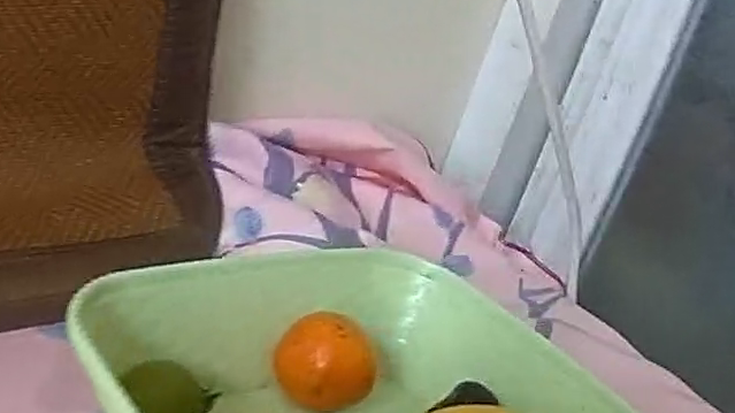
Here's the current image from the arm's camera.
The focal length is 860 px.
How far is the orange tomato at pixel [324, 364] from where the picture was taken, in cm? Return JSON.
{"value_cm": 30.8}
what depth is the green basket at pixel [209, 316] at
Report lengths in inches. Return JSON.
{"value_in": 12.2}
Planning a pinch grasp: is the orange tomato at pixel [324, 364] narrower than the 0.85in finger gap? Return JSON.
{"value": false}
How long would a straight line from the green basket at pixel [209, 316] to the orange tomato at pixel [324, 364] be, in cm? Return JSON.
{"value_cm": 4.5}
